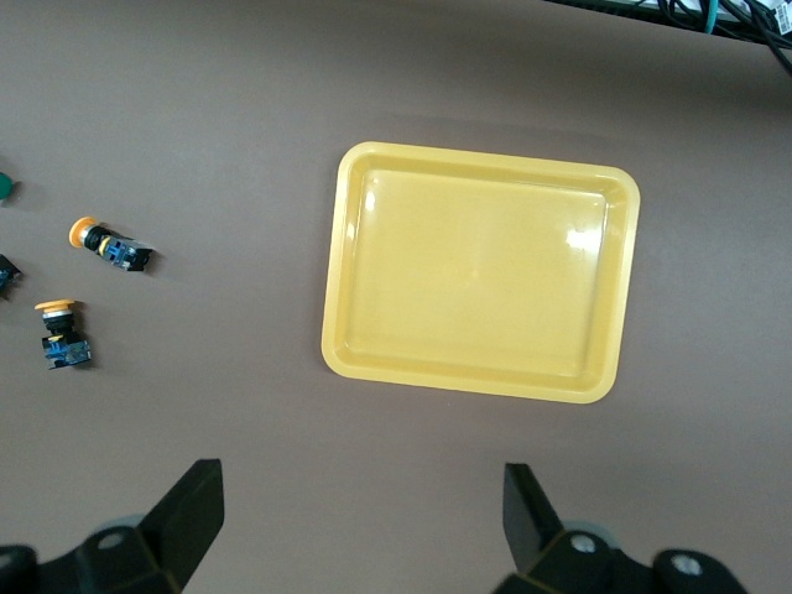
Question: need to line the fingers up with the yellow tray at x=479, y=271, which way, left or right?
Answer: Right, judging by the image.

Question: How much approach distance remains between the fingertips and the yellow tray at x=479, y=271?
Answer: The yellow tray at x=479, y=271: 400 millimeters.

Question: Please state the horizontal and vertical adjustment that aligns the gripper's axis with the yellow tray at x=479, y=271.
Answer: Move the gripper 108 millimeters right and 45 millimeters up.

